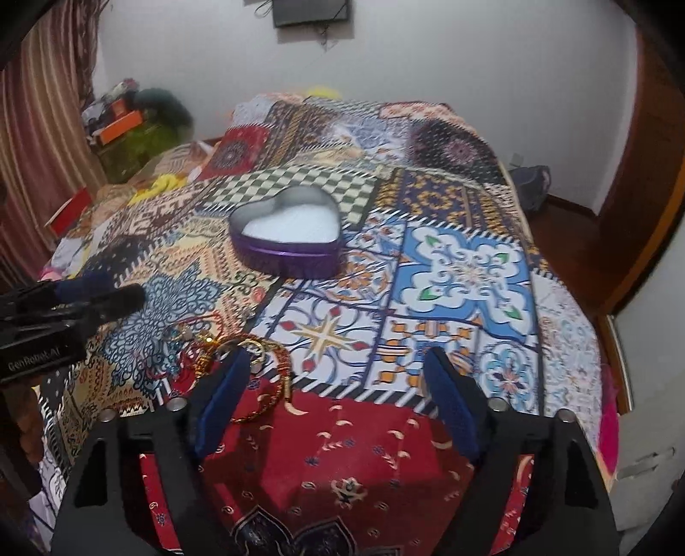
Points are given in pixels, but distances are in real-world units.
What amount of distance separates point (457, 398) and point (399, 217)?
22.2cm

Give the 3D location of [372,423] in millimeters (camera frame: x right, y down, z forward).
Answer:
(18, 66, 111)

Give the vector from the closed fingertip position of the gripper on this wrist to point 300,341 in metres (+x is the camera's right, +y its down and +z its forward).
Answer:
(-0.021, 0.000, 0.032)

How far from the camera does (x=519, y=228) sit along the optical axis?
0.27 metres

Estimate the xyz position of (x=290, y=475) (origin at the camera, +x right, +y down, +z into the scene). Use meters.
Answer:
(-0.019, 0.083, 0.091)

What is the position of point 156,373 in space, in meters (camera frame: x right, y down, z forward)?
(-0.122, 0.062, 0.145)

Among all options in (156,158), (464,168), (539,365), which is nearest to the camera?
(539,365)

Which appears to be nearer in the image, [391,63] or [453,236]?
[453,236]

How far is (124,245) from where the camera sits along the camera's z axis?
24.0cm

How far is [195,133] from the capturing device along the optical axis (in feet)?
4.74

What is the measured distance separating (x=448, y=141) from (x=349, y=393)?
0.68 metres

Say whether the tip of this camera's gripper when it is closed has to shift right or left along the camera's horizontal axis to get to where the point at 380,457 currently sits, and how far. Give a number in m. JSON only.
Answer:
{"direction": "right", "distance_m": 0.020}

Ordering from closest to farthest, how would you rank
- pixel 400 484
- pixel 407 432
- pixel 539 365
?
pixel 400 484, pixel 407 432, pixel 539 365

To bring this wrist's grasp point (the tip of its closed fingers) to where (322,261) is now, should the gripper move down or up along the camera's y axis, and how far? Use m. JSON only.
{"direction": "up", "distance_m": 0.052}

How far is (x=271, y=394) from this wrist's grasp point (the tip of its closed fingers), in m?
0.04

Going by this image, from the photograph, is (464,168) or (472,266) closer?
(472,266)

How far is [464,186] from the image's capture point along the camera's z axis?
0.33 m

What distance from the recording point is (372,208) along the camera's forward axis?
0.28 metres

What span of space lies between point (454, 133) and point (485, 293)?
1.948 feet

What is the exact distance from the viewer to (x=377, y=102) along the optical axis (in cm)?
73.4

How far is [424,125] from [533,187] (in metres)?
0.93

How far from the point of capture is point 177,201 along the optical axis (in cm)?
31.4

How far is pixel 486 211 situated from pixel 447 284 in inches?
5.94

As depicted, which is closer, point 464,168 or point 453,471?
point 453,471

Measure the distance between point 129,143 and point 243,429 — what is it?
1729 mm

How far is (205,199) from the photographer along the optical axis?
31.5 cm

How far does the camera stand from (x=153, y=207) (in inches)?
12.10
